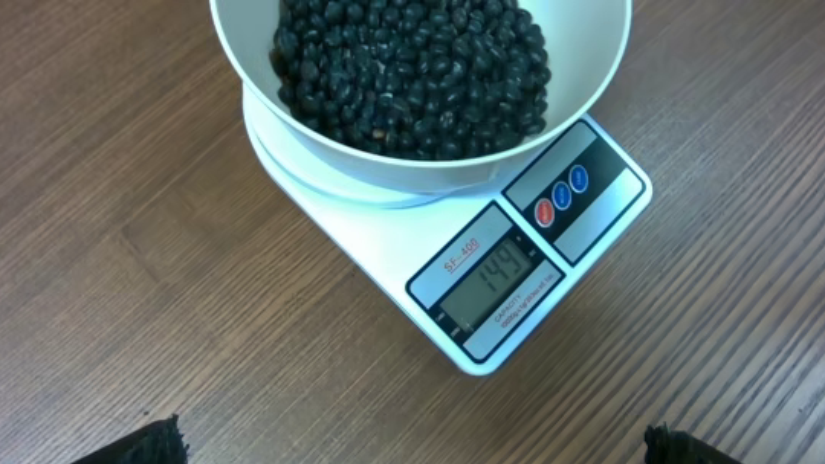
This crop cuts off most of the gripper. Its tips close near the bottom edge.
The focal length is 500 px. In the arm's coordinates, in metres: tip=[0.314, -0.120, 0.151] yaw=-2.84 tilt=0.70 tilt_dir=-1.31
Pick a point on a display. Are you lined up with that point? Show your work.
Display: at (482, 290)
Going straight down, the gripper lands at: (412, 420)
Gap right in the picture ≈ 0.035 m
Gap up in the picture ≈ 0.065 m
Picture right, in the arm's axes = (cos(yaw), sin(yaw)) = (cos(-2.84), sin(-2.84)) = (-0.955, -0.297)
Picture up, in the arm's axes = (-sin(yaw), cos(yaw)) = (0.297, -0.955)
Move = gap right * picture right + gap up * picture up = 0.035 * (-0.955, -0.297) + 0.065 * (0.297, -0.955) = (-0.014, -0.072) m
Goal = tip + move = (0.314, -0.120) + (-0.014, -0.072) = (0.300, -0.192) m
Distance to move = sqrt((-0.014)^2 + (-0.072)^2) = 0.073 m
Lined up (within 0.02 m)? 0.073 >= 0.02, so no
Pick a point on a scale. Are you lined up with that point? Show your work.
Scale: at (478, 254)
Going straight down, the gripper lands at: (412, 420)
Gap right in the picture ≈ 0.033 m
Gap up in the picture ≈ 0.083 m
Picture right, in the arm's axes = (cos(yaw), sin(yaw)) = (cos(-2.84), sin(-2.84)) = (-0.955, -0.297)
Picture up, in the arm's axes = (-sin(yaw), cos(yaw)) = (0.297, -0.955)
Move = gap right * picture right + gap up * picture up = 0.033 * (-0.955, -0.297) + 0.083 * (0.297, -0.955) = (-0.007, -0.089) m
Goal = tip + move = (0.314, -0.120) + (-0.007, -0.089) = (0.307, -0.209) m
Distance to move = sqrt((-0.007)^2 + (-0.089)^2) = 0.089 m
Lined up (within 0.02 m)? 0.089 >= 0.02, so no
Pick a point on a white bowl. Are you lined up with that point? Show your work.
White bowl: at (584, 23)
Going straight down, the gripper lands at: (412, 420)
Gap right in the picture ≈ 0.075 m
Gap up in the picture ≈ 0.179 m
Picture right, in the arm's axes = (cos(yaw), sin(yaw)) = (cos(-2.84), sin(-2.84)) = (-0.955, -0.297)
Picture up, in the arm's axes = (-sin(yaw), cos(yaw)) = (0.297, -0.955)
Move = gap right * picture right + gap up * picture up = 0.075 * (-0.955, -0.297) + 0.179 * (0.297, -0.955) = (-0.018, -0.193) m
Goal = tip + move = (0.314, -0.120) + (-0.018, -0.193) = (0.296, -0.313) m
Distance to move = sqrt((-0.018)^2 + (-0.193)^2) = 0.194 m
Lined up (within 0.02 m)? 0.194 >= 0.02, so no
